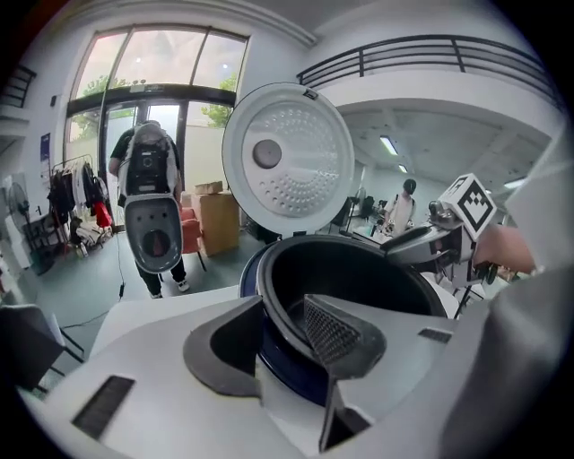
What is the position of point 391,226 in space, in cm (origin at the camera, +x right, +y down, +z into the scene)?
(154.7, -3.8, 160.0)

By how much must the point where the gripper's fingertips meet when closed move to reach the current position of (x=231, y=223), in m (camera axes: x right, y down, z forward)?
(-0.681, -0.126, 1.652)

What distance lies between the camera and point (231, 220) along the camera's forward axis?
174.2cm

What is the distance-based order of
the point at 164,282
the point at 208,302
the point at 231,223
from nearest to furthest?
the point at 208,302 < the point at 164,282 < the point at 231,223

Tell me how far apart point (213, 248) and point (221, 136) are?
221.0 centimetres

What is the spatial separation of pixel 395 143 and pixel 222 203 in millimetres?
4536

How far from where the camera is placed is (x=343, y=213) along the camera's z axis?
4329mm

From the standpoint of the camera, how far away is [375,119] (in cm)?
201.2

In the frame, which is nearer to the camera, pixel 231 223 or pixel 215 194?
pixel 215 194

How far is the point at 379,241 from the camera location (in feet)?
5.194

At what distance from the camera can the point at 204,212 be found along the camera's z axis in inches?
55.66

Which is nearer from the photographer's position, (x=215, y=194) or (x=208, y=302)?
(x=208, y=302)

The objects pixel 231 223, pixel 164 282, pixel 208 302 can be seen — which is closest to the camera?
pixel 208 302

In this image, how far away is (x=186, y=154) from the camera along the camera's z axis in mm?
2031

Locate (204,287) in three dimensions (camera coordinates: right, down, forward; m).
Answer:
(-0.784, 0.598, 1.212)

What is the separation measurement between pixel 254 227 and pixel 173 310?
2128 millimetres

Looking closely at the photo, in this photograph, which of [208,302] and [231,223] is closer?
[208,302]

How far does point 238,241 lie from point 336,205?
1.883 m

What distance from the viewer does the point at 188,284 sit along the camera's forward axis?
46.38 inches

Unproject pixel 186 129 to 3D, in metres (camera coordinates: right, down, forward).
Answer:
(-1.755, -1.834, 1.832)

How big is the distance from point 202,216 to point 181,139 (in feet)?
5.933

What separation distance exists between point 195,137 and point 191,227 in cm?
203.9

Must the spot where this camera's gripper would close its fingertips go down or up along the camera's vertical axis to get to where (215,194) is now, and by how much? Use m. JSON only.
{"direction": "up", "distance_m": 0.452}

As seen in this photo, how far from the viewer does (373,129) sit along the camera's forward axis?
2.448 m

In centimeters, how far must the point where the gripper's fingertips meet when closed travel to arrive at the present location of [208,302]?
31.9

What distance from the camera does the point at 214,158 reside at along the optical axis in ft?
7.732
